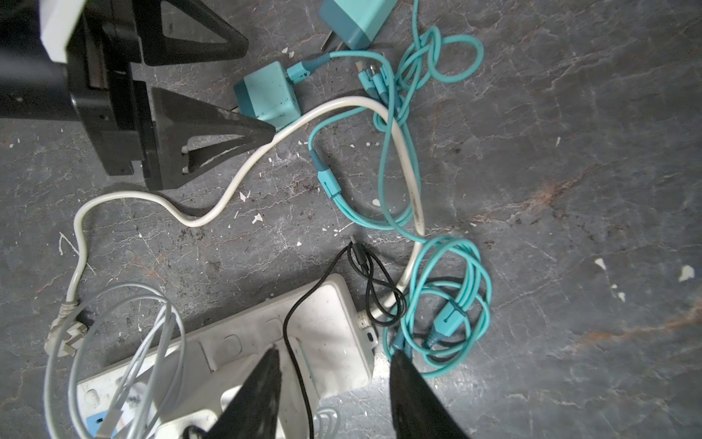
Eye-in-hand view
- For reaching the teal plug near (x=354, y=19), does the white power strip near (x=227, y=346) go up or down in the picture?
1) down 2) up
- 2
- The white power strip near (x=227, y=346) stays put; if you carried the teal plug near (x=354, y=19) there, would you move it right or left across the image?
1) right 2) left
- 2
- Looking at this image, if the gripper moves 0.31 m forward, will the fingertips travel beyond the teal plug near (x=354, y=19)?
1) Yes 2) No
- 1
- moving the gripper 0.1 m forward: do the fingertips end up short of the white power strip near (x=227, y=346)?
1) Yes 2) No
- 2
